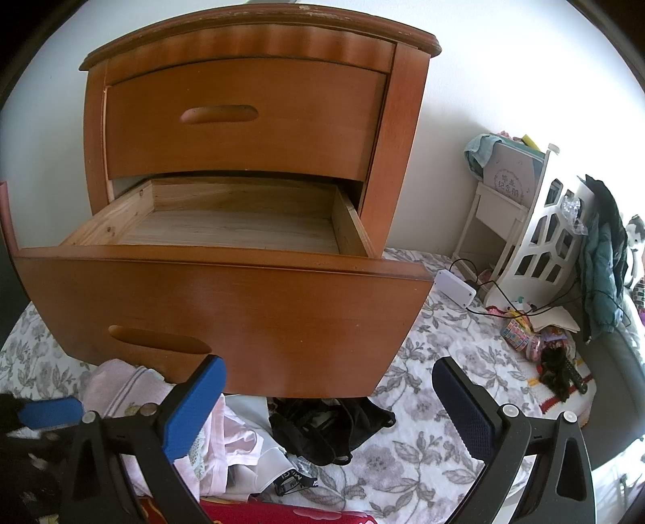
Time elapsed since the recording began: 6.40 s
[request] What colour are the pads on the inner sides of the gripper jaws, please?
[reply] Blue
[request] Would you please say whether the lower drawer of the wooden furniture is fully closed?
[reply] No, the lower drawer is pulled open.
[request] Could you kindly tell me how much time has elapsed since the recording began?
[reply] 6.40 s
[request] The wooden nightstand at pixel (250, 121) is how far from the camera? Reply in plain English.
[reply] Roughly 23.0 centimeters.
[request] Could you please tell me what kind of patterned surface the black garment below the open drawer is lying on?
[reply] A floral-patterned sheet
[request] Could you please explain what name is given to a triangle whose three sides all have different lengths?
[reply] A triangle with three sides of different lengths is called a scalene triangle.
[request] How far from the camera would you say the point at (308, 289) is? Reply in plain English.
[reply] Around 13.5 centimeters.
